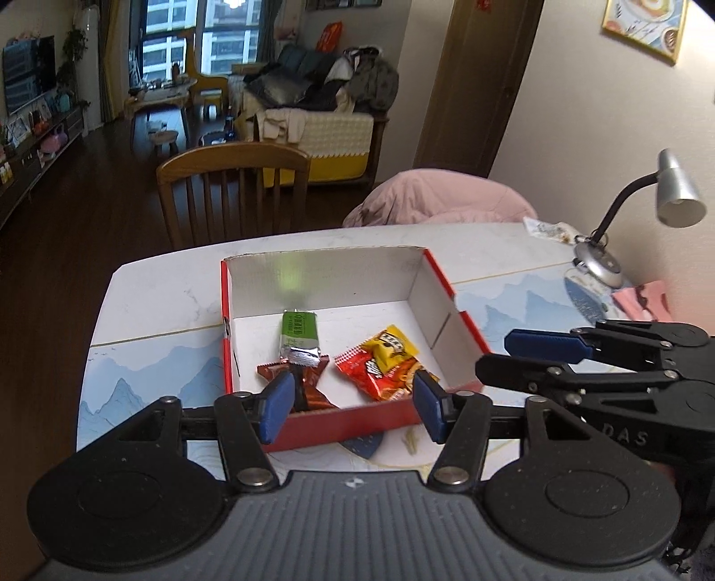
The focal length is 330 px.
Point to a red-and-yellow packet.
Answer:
[386,362]

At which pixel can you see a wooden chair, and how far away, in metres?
[234, 156], 0.857 metres

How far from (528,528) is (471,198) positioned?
3.130ft

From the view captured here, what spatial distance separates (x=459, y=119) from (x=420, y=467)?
2.525 meters

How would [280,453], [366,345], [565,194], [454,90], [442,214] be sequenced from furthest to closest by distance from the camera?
1. [454,90]
2. [565,194]
3. [442,214]
4. [366,345]
5. [280,453]

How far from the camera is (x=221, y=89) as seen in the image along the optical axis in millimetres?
3498

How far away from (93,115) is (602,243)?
506.8 centimetres

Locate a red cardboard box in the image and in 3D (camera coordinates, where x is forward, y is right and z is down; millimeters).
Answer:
(349,423), at (316, -5, 124)

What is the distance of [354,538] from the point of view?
0.146ft

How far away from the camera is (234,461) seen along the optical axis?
0.212 feet

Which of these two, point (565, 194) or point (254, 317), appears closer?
point (254, 317)

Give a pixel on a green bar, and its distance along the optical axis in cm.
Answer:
(298, 333), 40.7 cm

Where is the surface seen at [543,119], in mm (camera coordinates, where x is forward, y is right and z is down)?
(974, 711, -669)

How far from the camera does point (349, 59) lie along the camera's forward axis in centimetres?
179.4

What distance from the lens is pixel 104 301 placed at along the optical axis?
437 millimetres

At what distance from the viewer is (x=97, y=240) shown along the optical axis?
160.0cm

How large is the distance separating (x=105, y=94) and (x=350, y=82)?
3.603 meters

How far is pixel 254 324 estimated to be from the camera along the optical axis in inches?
18.21

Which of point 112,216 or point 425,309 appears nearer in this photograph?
point 425,309

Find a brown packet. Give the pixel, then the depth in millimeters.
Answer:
(309, 384), 352 millimeters

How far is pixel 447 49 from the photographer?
1.716m

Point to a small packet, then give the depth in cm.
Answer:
(547, 228), 83.7 cm

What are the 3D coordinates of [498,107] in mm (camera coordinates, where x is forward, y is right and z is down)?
(2212, 1170, -1546)
